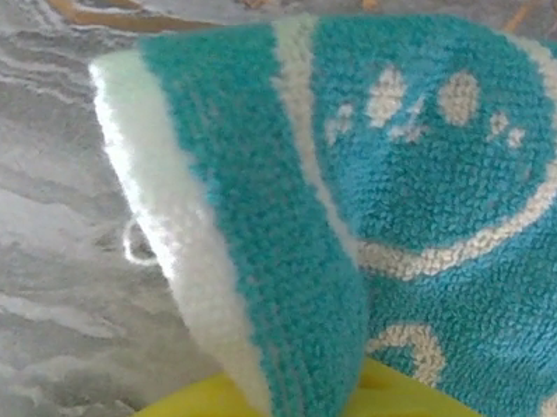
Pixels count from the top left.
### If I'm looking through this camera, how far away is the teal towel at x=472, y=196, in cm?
8.1

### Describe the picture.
A teal terry cloth with a white edge and cream patterns is seen close up over a grey marbled surface, with something yellow at the bottom.

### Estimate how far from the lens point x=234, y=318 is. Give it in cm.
6.6

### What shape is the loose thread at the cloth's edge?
A small loop

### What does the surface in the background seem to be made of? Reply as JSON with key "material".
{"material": "marble or marble-look stone"}

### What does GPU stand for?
Graphics processing unit

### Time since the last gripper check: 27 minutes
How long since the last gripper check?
27 minutes

